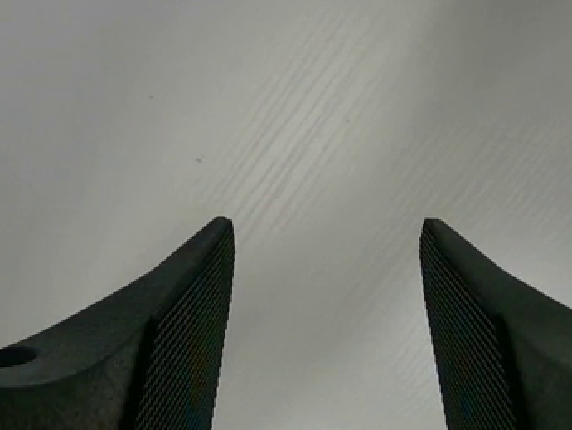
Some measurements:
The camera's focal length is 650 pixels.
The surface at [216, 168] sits 32.6 cm from the camera.
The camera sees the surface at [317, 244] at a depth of 30.9 cm.
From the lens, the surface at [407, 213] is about 28.5 cm away.
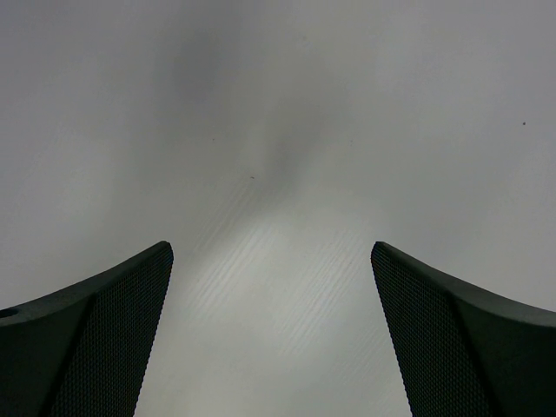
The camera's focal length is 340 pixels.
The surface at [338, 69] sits 25.7 cm from the camera.
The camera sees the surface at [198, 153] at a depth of 25.6 cm.
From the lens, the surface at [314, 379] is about 30.8 cm away.
